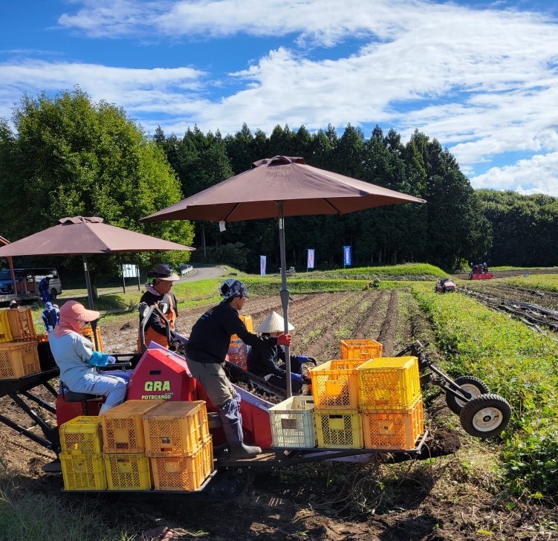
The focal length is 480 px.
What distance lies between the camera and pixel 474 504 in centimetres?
416

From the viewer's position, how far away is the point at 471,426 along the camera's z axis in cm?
441

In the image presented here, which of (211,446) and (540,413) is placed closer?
(211,446)

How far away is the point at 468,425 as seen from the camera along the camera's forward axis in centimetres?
441

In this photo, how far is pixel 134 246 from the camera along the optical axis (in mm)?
6211

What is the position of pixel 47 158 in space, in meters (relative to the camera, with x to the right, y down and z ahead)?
(-10.39, -5.01, 21.42)

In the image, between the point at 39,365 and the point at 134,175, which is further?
the point at 134,175

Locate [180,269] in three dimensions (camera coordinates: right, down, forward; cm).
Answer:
(-775, -9, 3775)

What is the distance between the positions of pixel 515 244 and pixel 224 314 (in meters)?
64.0

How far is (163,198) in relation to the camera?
2552 cm

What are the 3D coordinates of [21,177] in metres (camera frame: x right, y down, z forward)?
(-11.91, -4.27, 22.08)

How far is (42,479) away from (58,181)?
18.5 meters

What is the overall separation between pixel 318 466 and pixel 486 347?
509cm

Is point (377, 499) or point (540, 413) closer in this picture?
point (377, 499)

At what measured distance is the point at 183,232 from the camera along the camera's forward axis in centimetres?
2812

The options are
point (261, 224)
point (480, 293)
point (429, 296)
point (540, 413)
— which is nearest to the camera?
point (540, 413)

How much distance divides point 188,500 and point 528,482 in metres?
3.10

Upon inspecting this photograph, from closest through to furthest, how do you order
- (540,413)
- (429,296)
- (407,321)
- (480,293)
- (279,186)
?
(279,186) < (540,413) < (407,321) < (429,296) < (480,293)

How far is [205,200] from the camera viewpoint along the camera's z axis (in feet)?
13.6

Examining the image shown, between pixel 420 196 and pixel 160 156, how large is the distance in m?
29.6

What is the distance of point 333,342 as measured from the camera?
40.4 feet

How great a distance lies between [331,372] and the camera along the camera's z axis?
4082 mm

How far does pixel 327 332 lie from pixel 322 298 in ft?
38.4
